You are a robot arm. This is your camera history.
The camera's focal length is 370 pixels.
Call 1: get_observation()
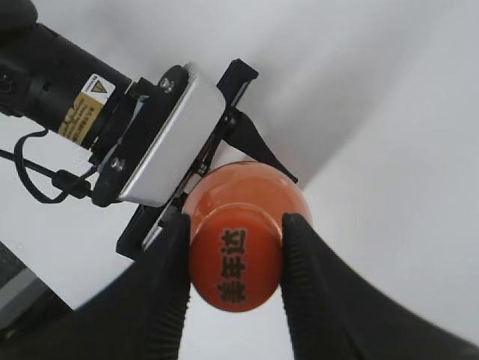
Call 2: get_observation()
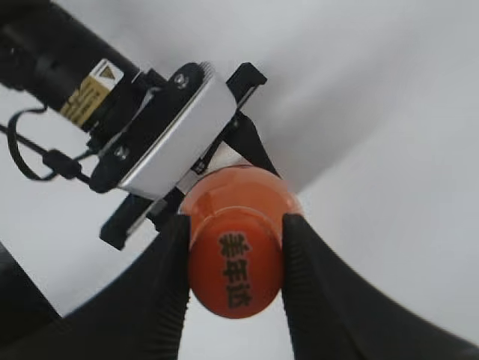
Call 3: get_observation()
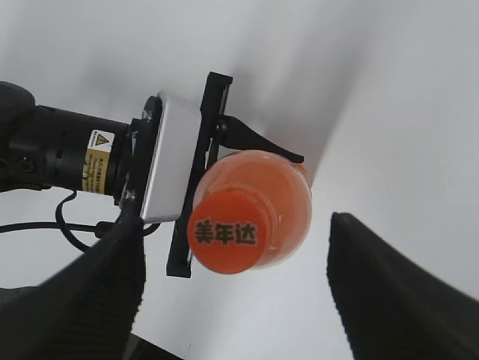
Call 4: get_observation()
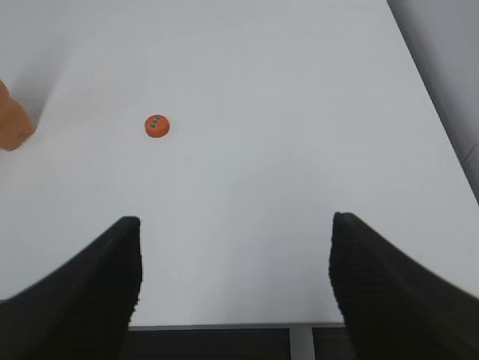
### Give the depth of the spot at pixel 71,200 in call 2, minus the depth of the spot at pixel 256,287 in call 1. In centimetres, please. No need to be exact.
25

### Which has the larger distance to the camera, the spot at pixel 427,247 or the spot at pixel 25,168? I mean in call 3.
spot at pixel 427,247

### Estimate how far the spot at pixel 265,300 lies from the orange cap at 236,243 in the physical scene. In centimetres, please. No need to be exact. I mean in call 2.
2

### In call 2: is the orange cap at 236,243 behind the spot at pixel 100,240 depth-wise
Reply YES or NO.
NO

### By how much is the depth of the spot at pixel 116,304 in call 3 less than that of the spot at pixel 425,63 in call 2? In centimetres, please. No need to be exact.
24

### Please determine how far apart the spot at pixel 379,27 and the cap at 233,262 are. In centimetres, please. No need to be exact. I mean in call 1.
30

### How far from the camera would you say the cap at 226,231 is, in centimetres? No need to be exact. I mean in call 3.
13

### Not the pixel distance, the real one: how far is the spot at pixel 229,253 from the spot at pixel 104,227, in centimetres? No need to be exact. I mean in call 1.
29

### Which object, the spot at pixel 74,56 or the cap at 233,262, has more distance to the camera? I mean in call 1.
spot at pixel 74,56

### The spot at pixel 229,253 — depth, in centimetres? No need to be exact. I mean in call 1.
11

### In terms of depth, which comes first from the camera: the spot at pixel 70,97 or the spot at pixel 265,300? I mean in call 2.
spot at pixel 265,300

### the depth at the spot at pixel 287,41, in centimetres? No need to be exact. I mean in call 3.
36

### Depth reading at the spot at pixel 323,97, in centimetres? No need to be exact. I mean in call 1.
34

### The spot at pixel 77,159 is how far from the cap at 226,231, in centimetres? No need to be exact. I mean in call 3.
17

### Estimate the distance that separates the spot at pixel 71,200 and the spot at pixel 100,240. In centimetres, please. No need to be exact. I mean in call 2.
5

